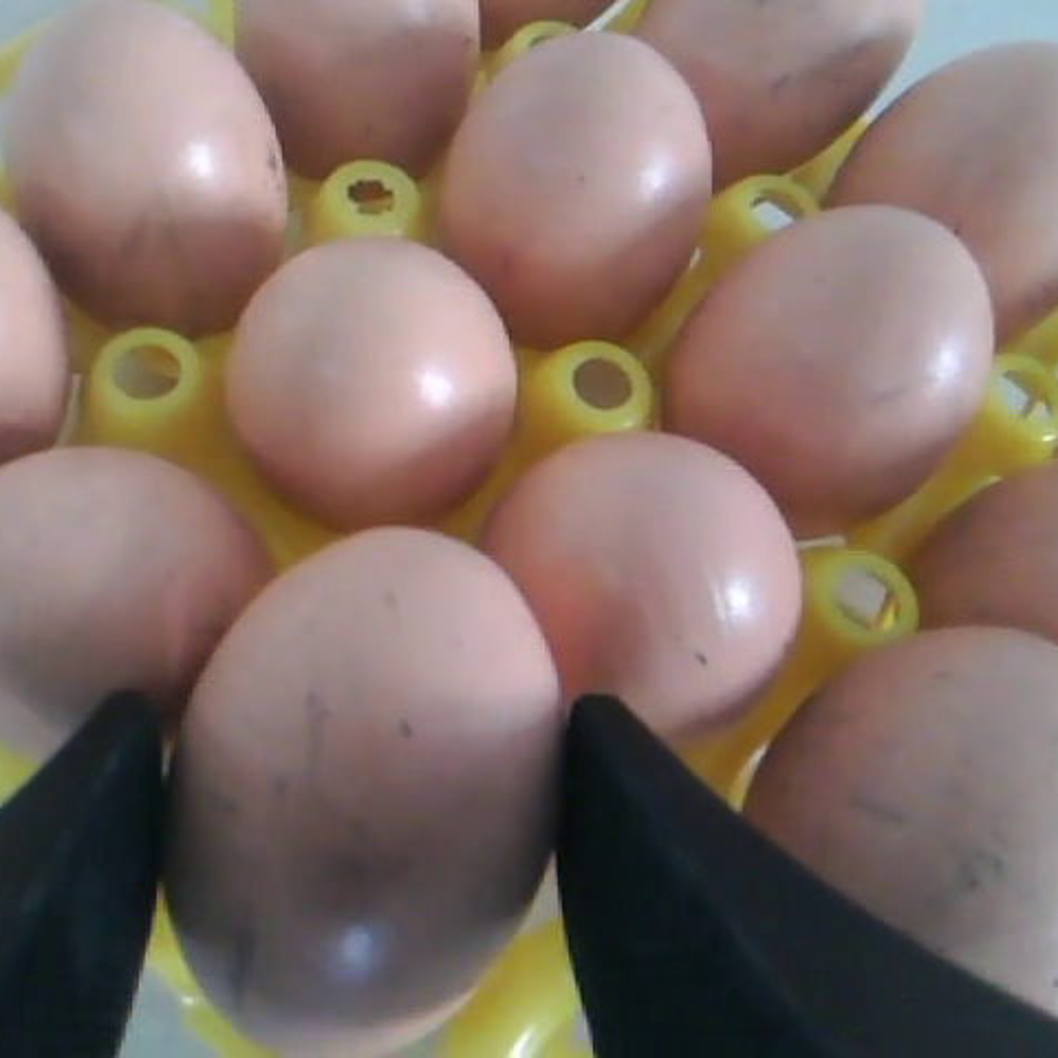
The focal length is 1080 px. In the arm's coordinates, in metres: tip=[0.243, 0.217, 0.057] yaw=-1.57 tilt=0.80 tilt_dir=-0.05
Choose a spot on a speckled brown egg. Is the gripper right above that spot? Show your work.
Speckled brown egg: at (364, 794)
Going straight down, the gripper lands at: (363, 771)
Error right in the picture ≈ -0.002 m
Error up in the picture ≈ -0.006 m
Picture right, in the arm's axes = (cos(yaw), sin(yaw)) = (cos(-1.57), sin(-1.57)) = (0.001, -1.000)
Picture up, in the arm's axes = (-sin(yaw), cos(yaw)) = (1.000, 0.001)
Move = error right × picture right + error up × picture up = -0.002 × (0.001, -1.000) + (-0.006) × (1.000, 0.001) = (-0.006, 0.002) m
New position = tip + move = (0.243, 0.217) + (-0.006, 0.002) = (0.237, 0.219) m
Distance to move = √((-0.006)² + 0.002²) = 0.006 m
Lined up (within 0.02 m)? 0.006 < 0.02, so yes
